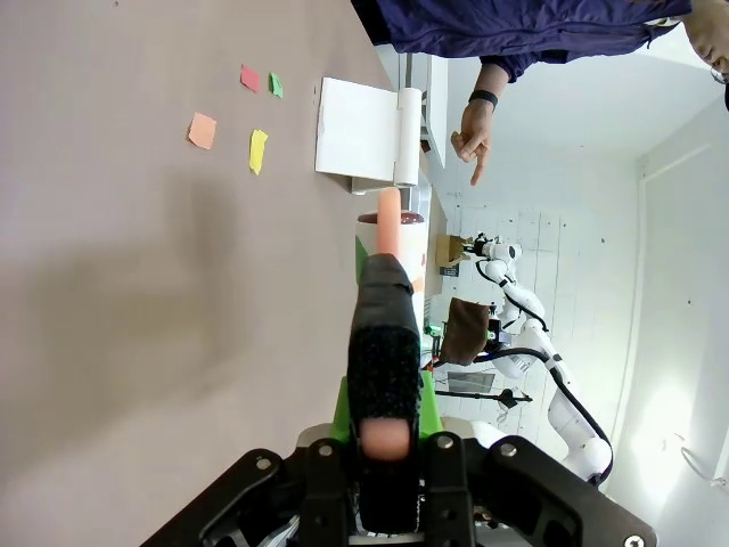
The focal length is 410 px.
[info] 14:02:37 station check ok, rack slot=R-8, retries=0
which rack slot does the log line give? R-8
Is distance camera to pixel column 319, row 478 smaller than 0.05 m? no
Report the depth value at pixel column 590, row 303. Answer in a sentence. From the viewpoint of this photo, pixel column 590, row 303 is 3.928 m away.
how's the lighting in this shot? it's bright, with a soft shadow falling across the tabletop.
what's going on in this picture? a sideways view from a gripper over a plain tabletop with some small coloured paper pieces and a white pad or roll on it, with a person pointing and a white robot arm in the background.
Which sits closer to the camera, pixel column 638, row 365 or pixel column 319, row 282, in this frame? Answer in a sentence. Between pixel column 319, row 282 and pixel column 638, row 365, the nearer to the camera turns out to be pixel column 319, row 282.
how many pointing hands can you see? just one
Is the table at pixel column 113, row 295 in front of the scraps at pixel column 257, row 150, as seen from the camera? yes
